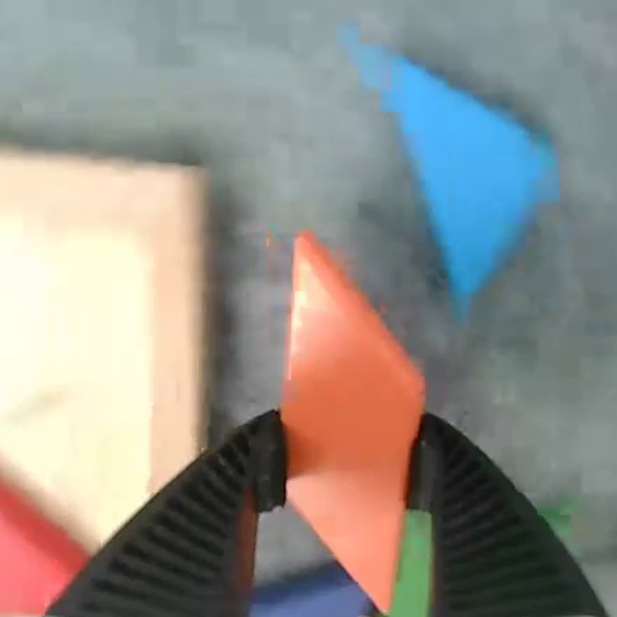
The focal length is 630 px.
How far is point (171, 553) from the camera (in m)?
0.090
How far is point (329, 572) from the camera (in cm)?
16.1
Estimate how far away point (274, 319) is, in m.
0.138
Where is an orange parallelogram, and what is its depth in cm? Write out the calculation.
Pixel: (347, 386)
Opposite edges: (281, 415), (418, 426)
Apparent size = sqrt((418 - 281)^2 + (426 - 415)^2) = 137 px
Real size: about 2.6 cm
Distance from the camera = focal length * real size / apparent size = 630 * 2.6 / 137 = 12.0 cm
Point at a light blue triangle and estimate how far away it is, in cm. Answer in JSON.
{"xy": [473, 168], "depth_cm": 11.9}
